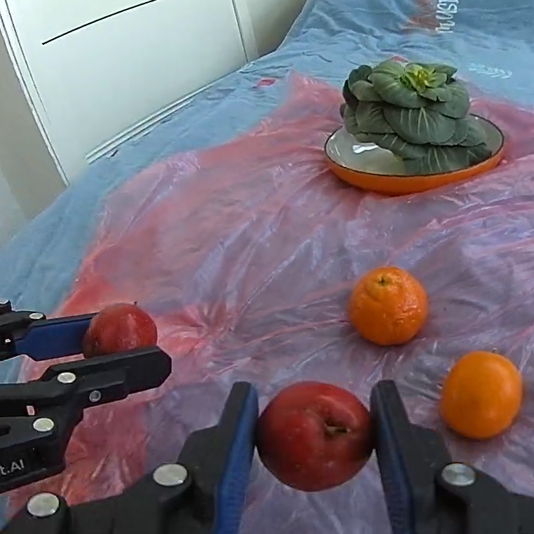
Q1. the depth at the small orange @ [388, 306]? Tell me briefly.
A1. It's about 9.0 inches away.

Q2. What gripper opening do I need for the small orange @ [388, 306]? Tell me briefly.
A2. Probably around 1.7 inches.

